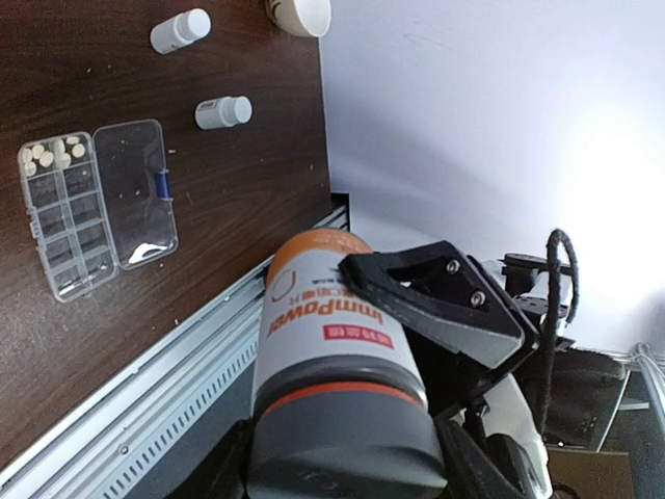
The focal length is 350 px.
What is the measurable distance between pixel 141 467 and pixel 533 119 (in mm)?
784

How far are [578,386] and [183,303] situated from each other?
1.231ft

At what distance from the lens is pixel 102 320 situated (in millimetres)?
266

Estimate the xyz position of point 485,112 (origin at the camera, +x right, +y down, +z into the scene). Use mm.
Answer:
(262, -269, 565)

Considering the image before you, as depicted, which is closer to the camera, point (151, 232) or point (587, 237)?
point (151, 232)

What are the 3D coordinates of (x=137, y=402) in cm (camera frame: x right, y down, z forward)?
(-21.5, 15.0, 30.4)

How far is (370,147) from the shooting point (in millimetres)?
675

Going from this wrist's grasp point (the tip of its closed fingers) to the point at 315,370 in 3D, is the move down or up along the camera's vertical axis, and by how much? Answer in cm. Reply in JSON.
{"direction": "up", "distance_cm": 2.6}

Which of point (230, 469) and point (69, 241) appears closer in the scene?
point (230, 469)

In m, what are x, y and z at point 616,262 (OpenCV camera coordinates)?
(0.556, 0.005, 0.560)

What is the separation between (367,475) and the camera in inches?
2.70

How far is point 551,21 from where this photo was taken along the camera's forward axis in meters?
0.44

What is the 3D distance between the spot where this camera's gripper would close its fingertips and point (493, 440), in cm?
7.5

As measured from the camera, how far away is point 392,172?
68.1 cm

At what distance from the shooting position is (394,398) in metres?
0.08

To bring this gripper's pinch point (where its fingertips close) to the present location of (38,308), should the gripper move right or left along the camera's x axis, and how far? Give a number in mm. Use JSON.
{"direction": "left", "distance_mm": 244}

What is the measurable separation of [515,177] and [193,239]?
0.56 metres

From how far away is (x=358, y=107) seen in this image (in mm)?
649

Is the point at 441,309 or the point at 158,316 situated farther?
the point at 158,316

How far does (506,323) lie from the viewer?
132 mm

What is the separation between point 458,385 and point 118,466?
350 millimetres

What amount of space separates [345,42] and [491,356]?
2.180ft

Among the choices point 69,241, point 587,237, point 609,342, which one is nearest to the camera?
point 69,241

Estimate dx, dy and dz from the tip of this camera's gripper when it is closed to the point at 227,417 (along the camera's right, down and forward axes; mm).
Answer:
(-164, 169, 350)

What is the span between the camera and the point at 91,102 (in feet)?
0.74

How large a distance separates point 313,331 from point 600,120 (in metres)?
0.67

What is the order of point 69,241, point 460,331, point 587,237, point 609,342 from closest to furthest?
point 460,331
point 69,241
point 587,237
point 609,342
